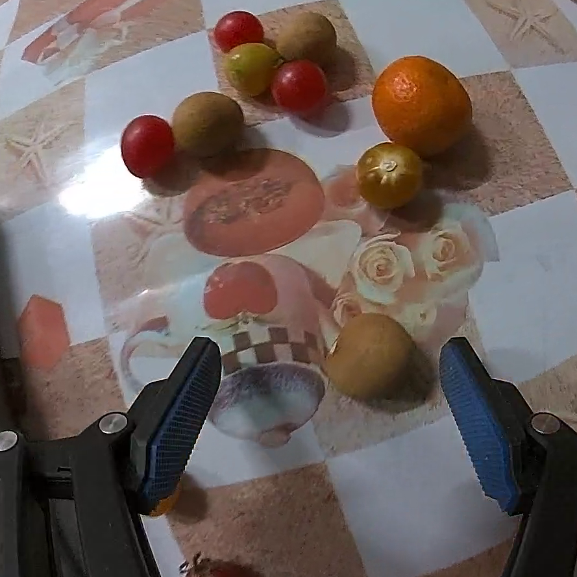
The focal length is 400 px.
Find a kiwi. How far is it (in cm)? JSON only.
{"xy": [369, 355], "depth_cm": 11.2}
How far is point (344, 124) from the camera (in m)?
0.156
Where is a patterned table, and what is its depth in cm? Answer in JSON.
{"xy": [552, 250], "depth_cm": 14.4}
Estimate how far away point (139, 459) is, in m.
0.065
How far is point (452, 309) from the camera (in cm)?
13.8
